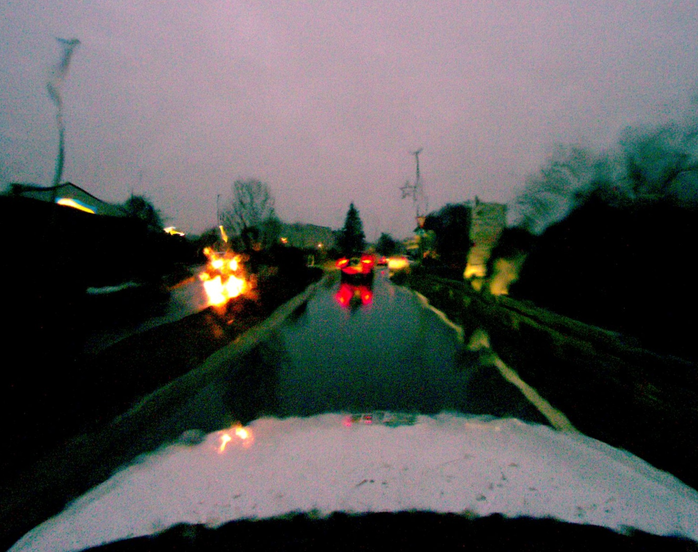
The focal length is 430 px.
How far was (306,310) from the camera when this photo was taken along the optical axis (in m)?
20.0

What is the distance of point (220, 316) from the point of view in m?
9.63

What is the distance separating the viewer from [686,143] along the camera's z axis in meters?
7.47

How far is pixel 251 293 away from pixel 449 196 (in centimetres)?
1815

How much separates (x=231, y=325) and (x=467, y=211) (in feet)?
25.0

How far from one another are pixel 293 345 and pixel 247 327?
1482 millimetres

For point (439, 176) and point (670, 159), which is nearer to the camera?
point (670, 159)

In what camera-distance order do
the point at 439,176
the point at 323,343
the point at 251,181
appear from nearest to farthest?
1. the point at 323,343
2. the point at 251,181
3. the point at 439,176

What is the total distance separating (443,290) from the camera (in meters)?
16.2

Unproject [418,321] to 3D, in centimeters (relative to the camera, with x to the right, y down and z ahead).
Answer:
(448, 290, 2781)

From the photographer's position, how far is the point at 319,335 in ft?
26.8

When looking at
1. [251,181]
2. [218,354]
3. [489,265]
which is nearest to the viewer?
[218,354]

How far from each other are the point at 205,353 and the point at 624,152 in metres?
13.6

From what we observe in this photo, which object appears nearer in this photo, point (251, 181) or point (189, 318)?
point (189, 318)

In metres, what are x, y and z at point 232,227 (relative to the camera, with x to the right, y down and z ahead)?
(-3.17, -1.30, 11.87)

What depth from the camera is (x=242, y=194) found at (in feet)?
38.5

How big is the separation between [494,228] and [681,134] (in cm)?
544

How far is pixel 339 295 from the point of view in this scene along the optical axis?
967 inches

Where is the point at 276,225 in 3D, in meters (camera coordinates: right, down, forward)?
(-2.01, -1.39, 11.93)

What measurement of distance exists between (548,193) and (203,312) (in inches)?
484

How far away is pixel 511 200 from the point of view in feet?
49.8

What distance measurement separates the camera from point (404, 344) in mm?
27445

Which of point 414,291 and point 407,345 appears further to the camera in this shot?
point 407,345
